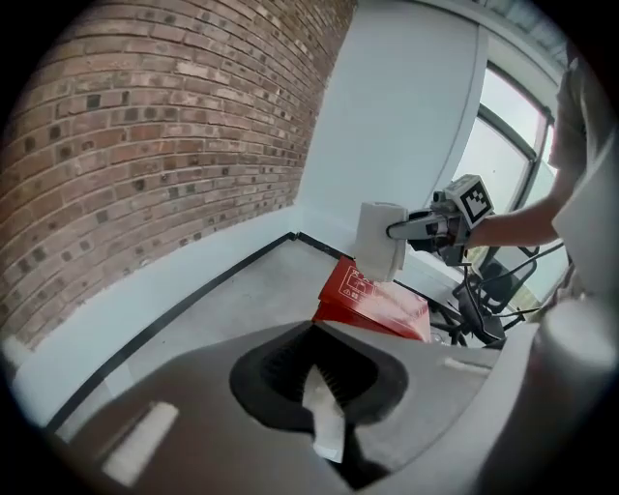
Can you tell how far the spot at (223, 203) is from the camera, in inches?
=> Approx. 27.4 in.
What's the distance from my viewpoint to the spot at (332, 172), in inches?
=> Approx. 45.0 in.
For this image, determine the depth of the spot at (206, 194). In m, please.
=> Approx. 0.578 m.
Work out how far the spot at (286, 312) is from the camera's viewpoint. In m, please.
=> Approx. 0.853 m.
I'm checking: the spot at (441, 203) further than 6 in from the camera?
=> Yes.
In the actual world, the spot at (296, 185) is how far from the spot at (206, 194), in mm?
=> Approx. 850 mm.
